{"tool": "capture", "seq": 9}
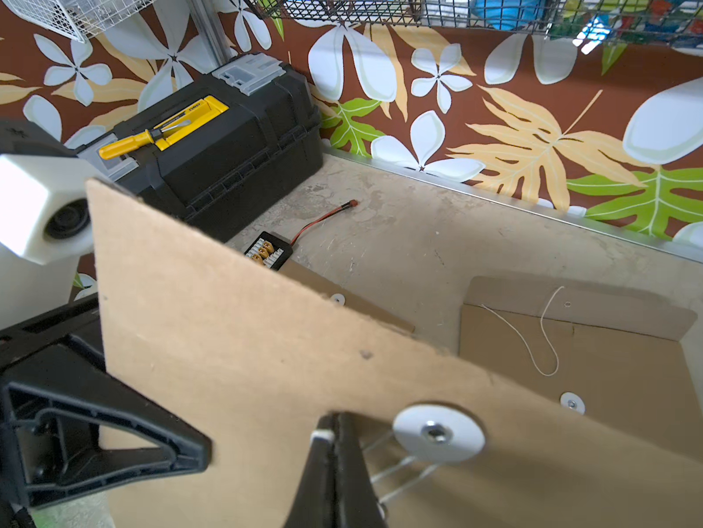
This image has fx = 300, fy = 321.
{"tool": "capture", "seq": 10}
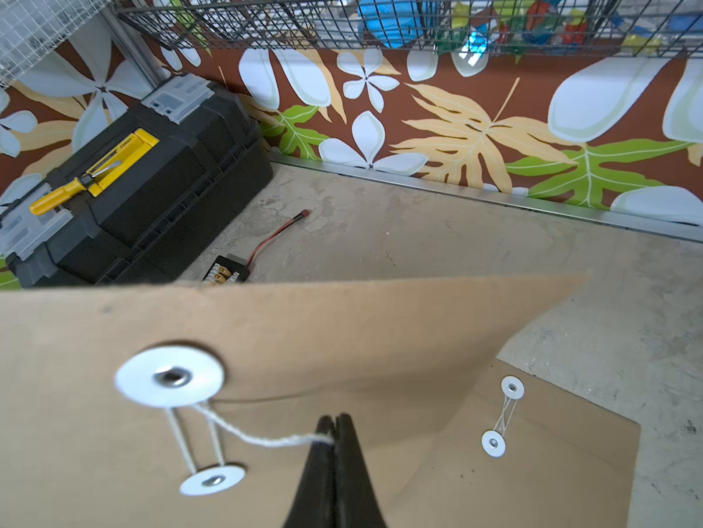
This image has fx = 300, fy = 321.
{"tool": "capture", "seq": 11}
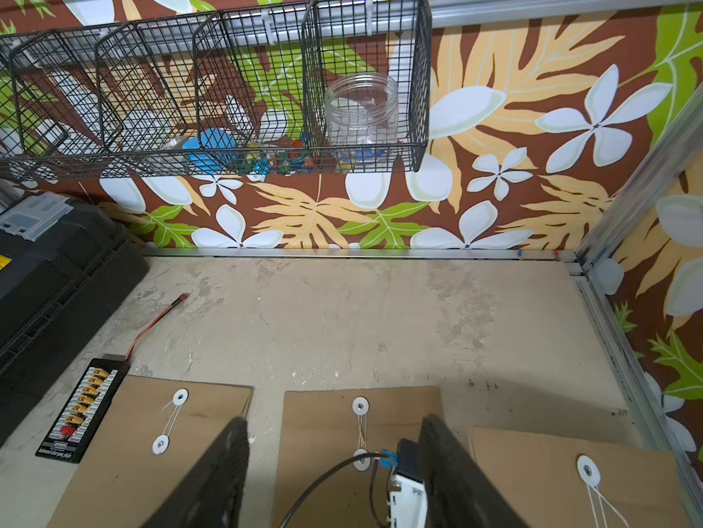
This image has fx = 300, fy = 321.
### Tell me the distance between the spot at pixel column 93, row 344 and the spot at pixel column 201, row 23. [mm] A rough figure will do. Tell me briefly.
Just about 554 mm.

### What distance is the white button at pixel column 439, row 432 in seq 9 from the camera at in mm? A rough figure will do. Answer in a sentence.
I'd estimate 90 mm.

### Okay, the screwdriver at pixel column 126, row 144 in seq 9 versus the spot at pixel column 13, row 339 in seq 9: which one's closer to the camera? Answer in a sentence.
The spot at pixel column 13, row 339 in seq 9 is nearer the lens.

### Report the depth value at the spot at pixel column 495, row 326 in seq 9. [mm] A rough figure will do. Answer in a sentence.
Its depth is about 411 mm.

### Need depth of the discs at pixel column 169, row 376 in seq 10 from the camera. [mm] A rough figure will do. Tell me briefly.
Approximately 72 mm.

